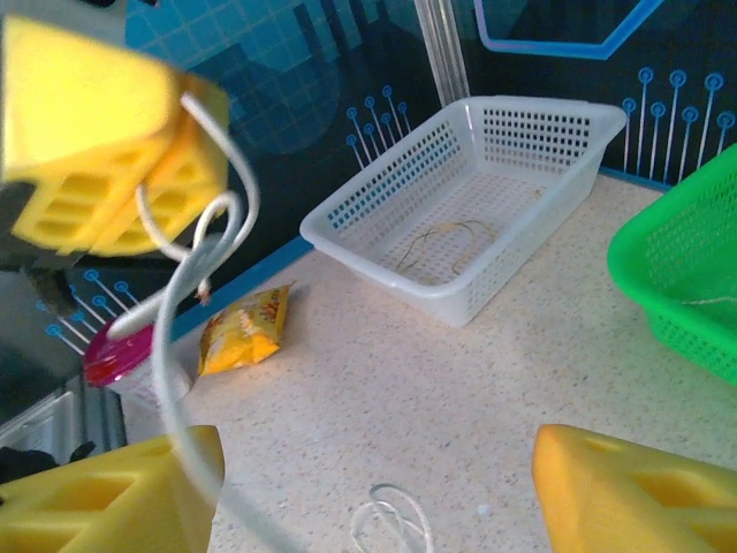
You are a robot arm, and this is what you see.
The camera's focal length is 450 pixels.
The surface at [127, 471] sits 7.3 centimetres from the camera.
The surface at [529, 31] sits 61.5 centimetres from the camera.
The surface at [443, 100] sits 80.7 centimetres from the camera.
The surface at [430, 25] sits 72.2 centimetres from the camera.
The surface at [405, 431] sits 44.0 centimetres from the camera.
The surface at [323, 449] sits 45.6 centimetres from the camera.
